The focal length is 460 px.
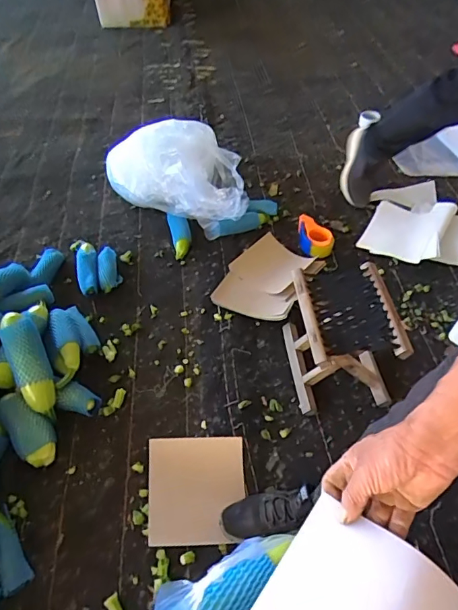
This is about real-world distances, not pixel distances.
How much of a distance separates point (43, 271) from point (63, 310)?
0.568 ft

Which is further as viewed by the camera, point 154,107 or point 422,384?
point 154,107

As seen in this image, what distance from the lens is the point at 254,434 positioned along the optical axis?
3.517 feet

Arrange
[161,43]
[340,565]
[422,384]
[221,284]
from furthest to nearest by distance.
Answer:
[161,43], [221,284], [422,384], [340,565]

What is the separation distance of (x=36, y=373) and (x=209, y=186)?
0.73 meters

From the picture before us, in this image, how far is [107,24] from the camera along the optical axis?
4.785 ft

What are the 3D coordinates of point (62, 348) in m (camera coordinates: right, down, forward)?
(-0.408, 0.107, 1.137)

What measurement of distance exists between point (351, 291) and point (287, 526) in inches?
20.22

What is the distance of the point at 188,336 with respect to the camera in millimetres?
1251

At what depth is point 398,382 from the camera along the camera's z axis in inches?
46.05

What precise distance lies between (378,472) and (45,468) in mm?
821

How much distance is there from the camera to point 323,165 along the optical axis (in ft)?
5.31

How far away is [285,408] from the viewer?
44.05 inches

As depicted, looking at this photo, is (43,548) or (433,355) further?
(433,355)

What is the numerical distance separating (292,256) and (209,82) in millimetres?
741

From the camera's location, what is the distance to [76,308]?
1.27 meters

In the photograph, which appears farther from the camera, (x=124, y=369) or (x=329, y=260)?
(x=329, y=260)

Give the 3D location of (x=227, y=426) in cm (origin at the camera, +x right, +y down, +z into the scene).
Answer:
(-0.4, 28.6, 108.8)

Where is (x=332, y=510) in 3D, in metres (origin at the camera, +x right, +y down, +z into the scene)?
(0.110, 0.217, 0.491)

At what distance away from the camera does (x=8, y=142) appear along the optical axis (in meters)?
1.58

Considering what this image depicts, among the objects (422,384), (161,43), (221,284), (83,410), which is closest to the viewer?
(422,384)

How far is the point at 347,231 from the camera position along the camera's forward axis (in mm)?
1456

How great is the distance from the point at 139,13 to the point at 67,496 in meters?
1.33
